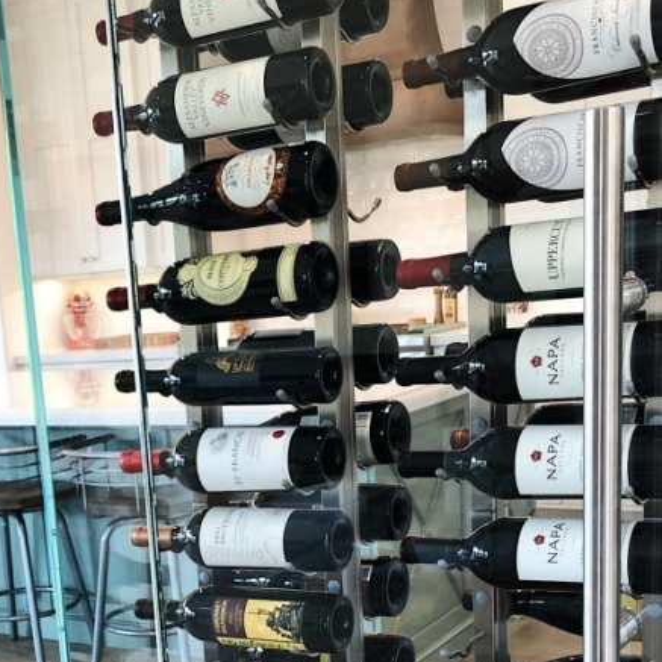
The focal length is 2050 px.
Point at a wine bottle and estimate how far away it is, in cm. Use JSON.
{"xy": [232, 100], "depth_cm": 236.4}
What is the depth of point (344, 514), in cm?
244.1
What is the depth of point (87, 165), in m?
2.473
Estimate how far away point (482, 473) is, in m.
2.348
